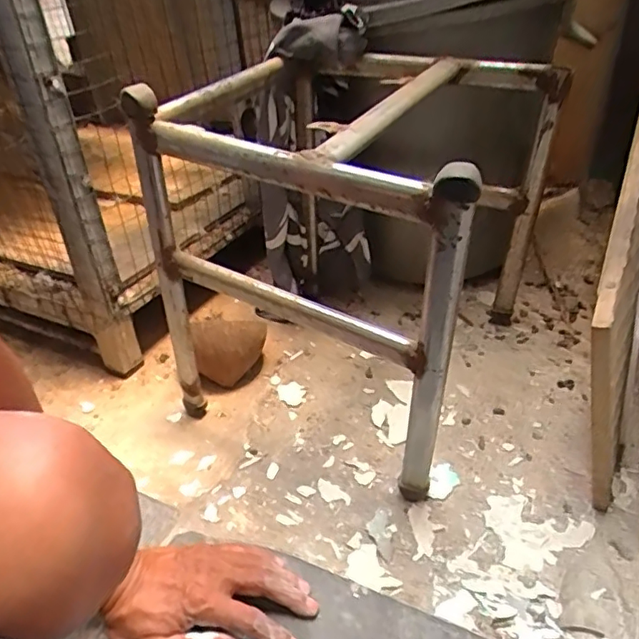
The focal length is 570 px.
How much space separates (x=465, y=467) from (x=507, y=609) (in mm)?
151

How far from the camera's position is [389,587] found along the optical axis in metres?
0.482

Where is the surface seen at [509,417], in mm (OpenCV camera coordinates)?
(211, 109, 631)

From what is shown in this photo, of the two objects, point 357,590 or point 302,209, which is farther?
point 302,209

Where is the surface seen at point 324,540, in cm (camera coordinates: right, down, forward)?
(0.5, 20.5, 52.7)

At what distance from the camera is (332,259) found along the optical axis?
2.717ft

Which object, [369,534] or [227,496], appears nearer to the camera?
[369,534]

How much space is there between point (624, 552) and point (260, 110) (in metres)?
0.582

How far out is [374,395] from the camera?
0.679m

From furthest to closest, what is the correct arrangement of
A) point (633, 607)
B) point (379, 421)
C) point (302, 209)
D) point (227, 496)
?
1. point (302, 209)
2. point (379, 421)
3. point (227, 496)
4. point (633, 607)

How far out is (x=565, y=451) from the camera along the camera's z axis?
58.3cm

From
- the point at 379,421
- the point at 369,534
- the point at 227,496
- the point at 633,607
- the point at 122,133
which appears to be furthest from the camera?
the point at 122,133

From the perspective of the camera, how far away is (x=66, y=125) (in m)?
0.590

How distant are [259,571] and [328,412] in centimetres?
25.9

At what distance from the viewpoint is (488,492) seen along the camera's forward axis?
551 mm

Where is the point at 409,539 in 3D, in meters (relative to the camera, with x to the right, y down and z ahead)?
(0.082, 0.200, 0.517)

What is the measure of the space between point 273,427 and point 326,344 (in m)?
0.161

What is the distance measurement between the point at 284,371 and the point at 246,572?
13.28 inches

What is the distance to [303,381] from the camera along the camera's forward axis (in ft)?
2.353

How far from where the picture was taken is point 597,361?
0.399 m

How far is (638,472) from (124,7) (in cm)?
78.6

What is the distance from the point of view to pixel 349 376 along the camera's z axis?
0.719 meters

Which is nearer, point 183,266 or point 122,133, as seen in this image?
point 183,266
